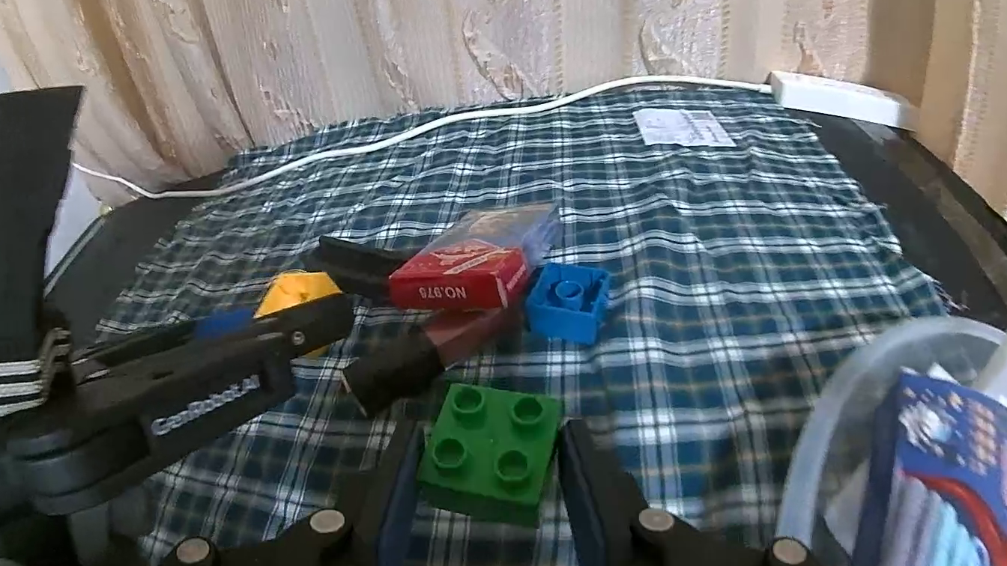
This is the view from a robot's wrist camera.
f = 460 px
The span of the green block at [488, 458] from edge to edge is 31 millimetres.
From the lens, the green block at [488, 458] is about 114 millimetres away.
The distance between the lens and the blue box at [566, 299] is 207 millimetres.
